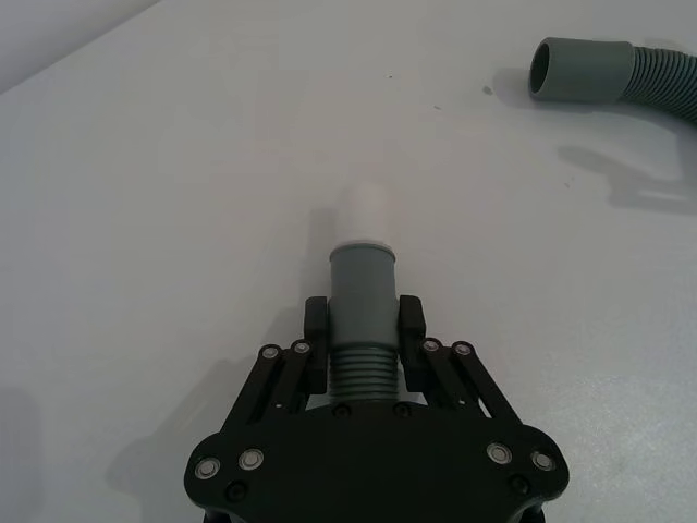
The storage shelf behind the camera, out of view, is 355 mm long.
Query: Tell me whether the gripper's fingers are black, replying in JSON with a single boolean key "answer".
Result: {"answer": true}
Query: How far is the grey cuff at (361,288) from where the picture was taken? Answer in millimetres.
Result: The photo places the grey cuff at (361,288) at a depth of 154 millimeters.
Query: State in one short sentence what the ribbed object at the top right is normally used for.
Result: A flexible hose like this is normally used to carry air or fluid.
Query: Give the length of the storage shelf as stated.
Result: 355 mm
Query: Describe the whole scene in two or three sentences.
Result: A black gripper reaches in from the bottom of the view, holding a grey-green hose end with a smooth cuff and a ribbed section. Another grey-green ribbed hose end lies at the top right. The surface beneath is pale and mostly bare, with soft shadows and a few small dark specks.
